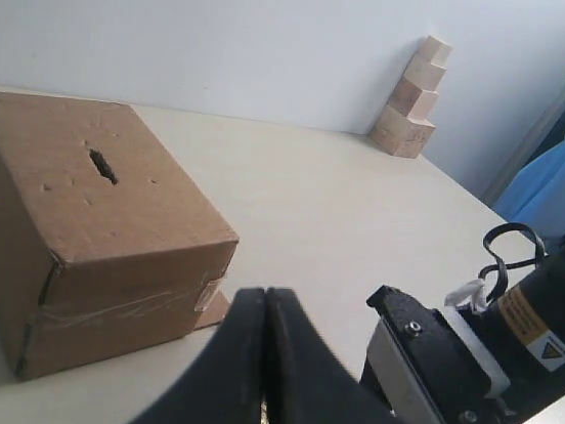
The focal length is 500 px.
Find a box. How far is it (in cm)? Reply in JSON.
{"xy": [83, 223], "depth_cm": 30.5}
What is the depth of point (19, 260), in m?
0.302
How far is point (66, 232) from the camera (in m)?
0.292
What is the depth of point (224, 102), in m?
0.816
